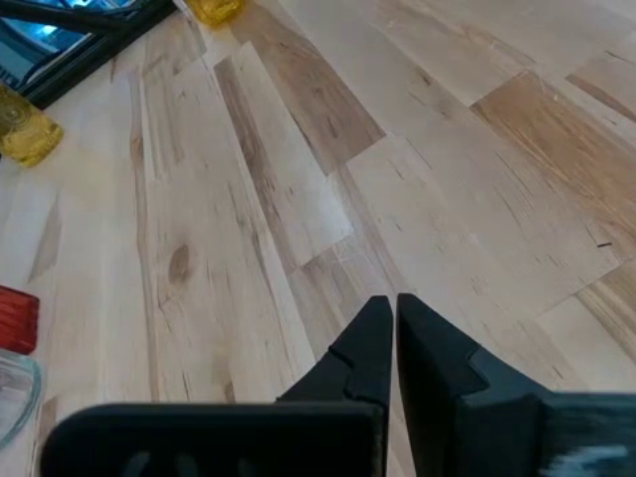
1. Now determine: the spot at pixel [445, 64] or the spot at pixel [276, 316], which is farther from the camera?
The spot at pixel [445, 64].
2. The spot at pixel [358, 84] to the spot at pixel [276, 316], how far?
16.9 cm.
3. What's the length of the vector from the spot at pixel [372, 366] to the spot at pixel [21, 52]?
89.2 cm.
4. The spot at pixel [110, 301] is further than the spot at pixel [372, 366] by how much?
23.0 cm.
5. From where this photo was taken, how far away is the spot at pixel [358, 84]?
29.2 cm.
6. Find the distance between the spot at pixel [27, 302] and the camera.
32.9 cm.
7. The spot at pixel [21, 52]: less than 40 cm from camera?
No.
